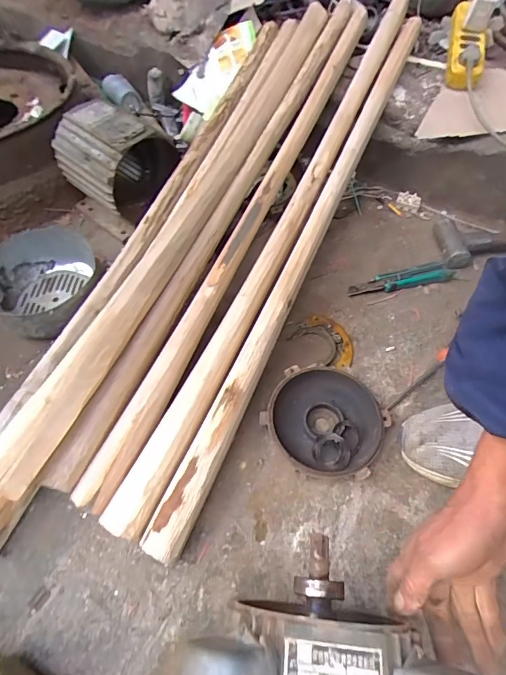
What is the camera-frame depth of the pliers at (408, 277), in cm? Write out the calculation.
Opposite edges: (348, 291), (456, 270)
Actual size across the view ~ 18.8 cm
Size in the image = sqrt((456 - 348)**2 + (291 - 270)**2) = 110 px
Focal length ~ 390 px
Distance = focal length * actual size / size in the image = 390 * 18.8 / 110 = 66.7 cm
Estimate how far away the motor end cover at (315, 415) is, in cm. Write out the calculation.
Opposite edges: (260, 421), (385, 422)
Actual size across the view ~ 16.9 cm
Size in the image = sqrt((385 - 260)**2 + (422 - 421)**2) = 125 px
Distance = focal length * actual size / size in the image = 390 * 16.9 / 125 = 52.7 cm
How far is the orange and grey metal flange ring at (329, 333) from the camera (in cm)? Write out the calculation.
Opposite edges: (296, 325), (352, 363)
Actual size across the view ~ 10.5 cm
Size in the image = sqrt((352 - 296)**2 + (363 - 325)**2) = 68 px
Distance = focal length * actual size / size in the image = 390 * 10.5 / 68 = 60.2 cm
